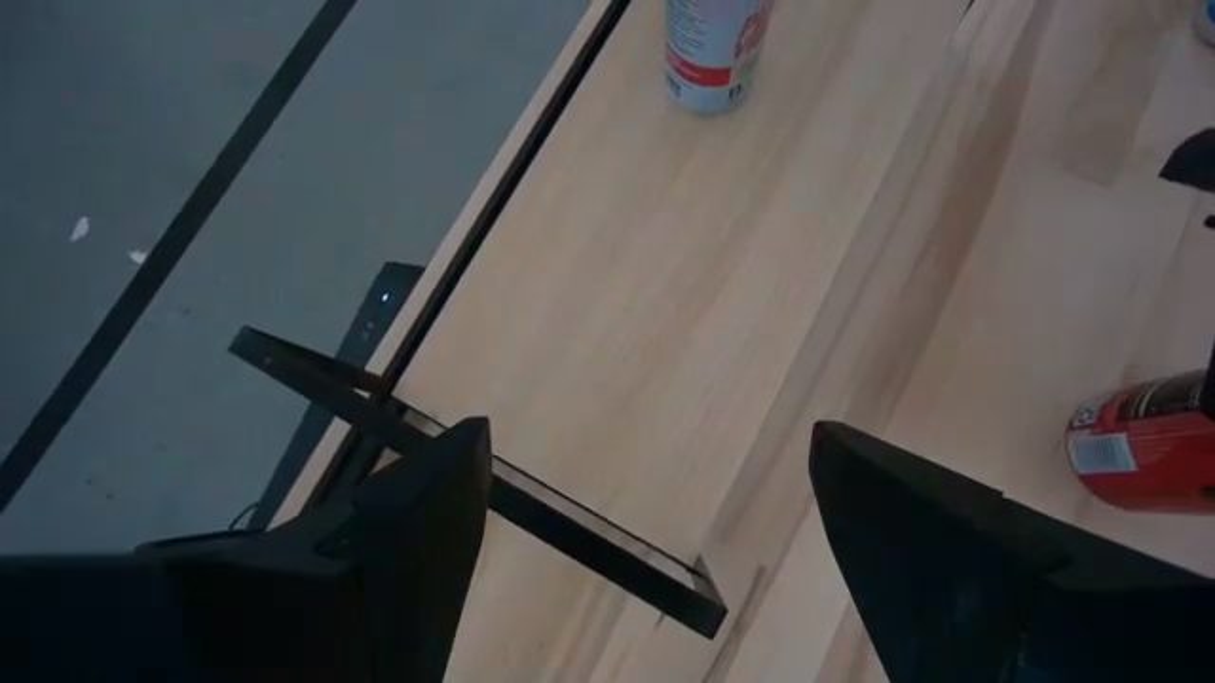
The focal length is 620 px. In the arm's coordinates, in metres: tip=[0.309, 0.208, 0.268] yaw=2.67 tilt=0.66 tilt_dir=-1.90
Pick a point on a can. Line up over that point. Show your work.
Can: at (1141, 429)
Going straight down, the gripper lands at: (679, 510)
Offset right in the image ≈ 0.230 m
Offset up in the image ≈ 0.035 m
Image right, in the arm's axes = (cos(yaw), sin(yaw)) = (cos(2.67), sin(2.67)) = (-0.891, 0.454)
Image up, in the arm's axes = (-sin(yaw), cos(yaw)) = (-0.454, -0.891)
Move = offset right × image right + offset up × image up = 0.230 × (-0.891, 0.454) + 0.035 × (-0.454, -0.891) = (-0.221, 0.073) m
New position = tip + move = (0.309, 0.208) + (-0.221, 0.073) = (0.088, 0.281) m
Length of the move = √((-0.221)² + 0.073²) = 0.233 m
Lined up to begin with (within 0.02 m)? 0.233 ≥ 0.02, so no
